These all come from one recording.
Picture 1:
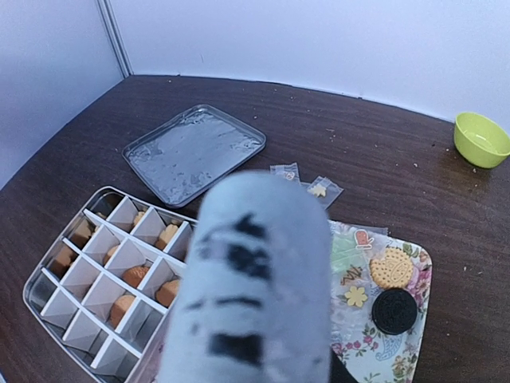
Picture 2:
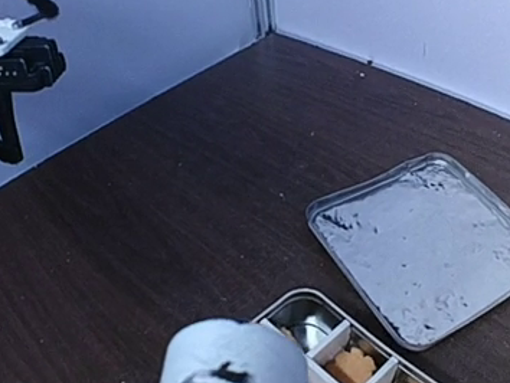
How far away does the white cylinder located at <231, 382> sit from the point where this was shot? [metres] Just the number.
0.07
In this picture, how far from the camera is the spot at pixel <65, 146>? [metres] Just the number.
0.65
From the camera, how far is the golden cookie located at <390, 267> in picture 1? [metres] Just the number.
0.25
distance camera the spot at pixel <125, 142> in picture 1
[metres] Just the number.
0.47
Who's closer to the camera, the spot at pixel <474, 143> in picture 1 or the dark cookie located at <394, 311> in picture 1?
dark cookie located at <394, 311> in picture 1
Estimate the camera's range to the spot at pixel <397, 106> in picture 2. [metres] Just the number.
0.62
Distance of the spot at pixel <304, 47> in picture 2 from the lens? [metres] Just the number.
0.76
